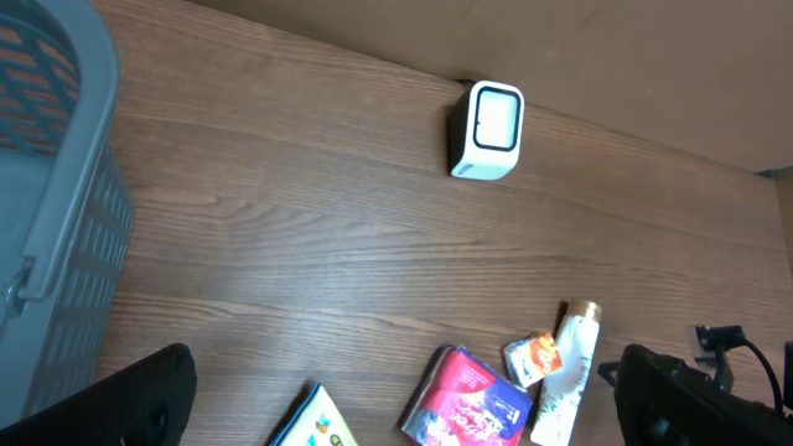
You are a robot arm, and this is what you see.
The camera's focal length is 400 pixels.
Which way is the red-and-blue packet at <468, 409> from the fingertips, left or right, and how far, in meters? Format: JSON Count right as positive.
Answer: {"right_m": 0.084}
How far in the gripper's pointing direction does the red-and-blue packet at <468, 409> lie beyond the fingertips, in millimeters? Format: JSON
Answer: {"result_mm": 261}
